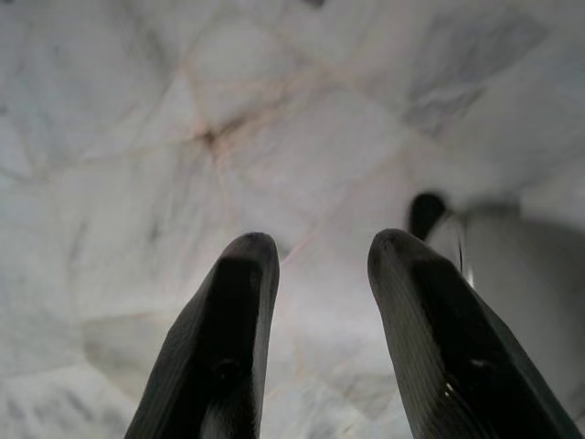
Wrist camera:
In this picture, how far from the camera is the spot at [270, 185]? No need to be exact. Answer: 27 inches
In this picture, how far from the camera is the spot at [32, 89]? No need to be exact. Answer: 34 inches
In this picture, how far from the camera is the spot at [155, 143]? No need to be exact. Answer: 29 inches
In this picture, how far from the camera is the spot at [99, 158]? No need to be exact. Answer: 32 inches
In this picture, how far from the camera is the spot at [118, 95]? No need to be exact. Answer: 31 inches
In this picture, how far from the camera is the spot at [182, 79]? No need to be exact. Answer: 29 inches
